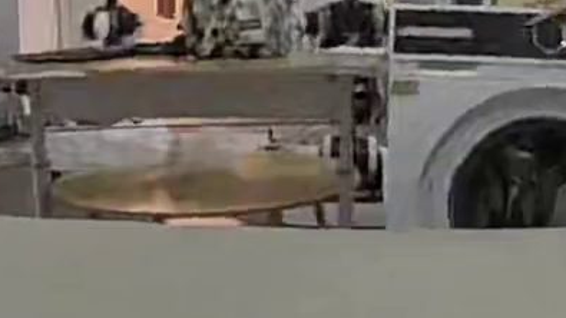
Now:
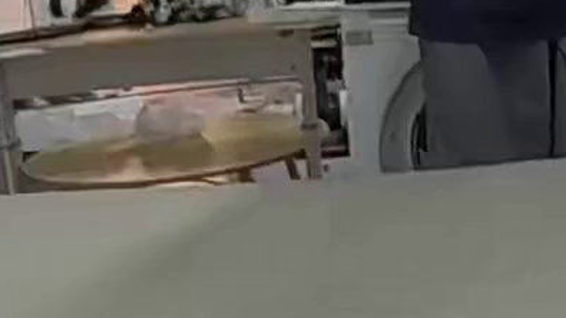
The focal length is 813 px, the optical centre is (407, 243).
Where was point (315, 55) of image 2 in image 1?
[353, 100]
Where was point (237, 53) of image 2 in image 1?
[276, 92]
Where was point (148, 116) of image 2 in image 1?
[179, 148]
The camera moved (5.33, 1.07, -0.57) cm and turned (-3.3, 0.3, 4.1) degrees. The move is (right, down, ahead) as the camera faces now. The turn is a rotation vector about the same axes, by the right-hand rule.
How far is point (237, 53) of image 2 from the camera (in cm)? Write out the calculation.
In image 1: (276, 92)
Lens distortion: too large to triangulate
Estimated depth: about 164.7 cm
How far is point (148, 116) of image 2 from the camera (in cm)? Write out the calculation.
In image 1: (179, 148)
Lens distortion: too large to triangulate
Estimated depth: about 201.1 cm
